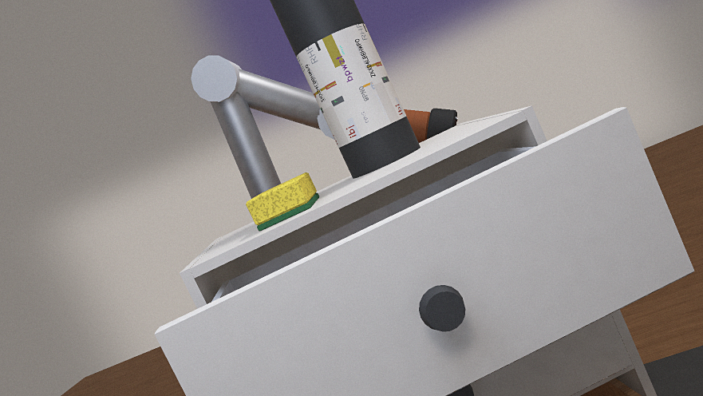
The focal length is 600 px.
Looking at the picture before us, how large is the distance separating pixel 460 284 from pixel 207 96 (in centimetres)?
62.9

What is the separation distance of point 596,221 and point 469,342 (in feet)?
0.368

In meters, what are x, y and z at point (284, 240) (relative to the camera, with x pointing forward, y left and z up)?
(0.776, 0.087, -0.056)

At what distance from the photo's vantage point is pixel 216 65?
2.925 feet

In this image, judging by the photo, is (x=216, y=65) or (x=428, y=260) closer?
(x=428, y=260)

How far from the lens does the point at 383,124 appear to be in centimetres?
65.9

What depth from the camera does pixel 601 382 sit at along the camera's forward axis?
22.61 inches

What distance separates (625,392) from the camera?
58.9 centimetres

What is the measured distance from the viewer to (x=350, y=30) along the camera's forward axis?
2.145ft

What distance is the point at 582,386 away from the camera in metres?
0.560

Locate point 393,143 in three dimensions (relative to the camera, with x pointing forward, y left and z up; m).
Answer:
(0.662, -0.047, 0.061)

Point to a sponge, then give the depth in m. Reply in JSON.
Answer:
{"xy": [282, 201], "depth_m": 0.571}

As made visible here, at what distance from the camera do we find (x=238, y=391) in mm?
368

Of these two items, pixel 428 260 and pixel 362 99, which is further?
pixel 362 99

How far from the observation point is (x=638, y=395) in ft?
1.884

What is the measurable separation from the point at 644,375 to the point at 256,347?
40.9cm

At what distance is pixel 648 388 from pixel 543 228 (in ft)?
1.008

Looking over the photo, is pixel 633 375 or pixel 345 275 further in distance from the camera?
pixel 633 375
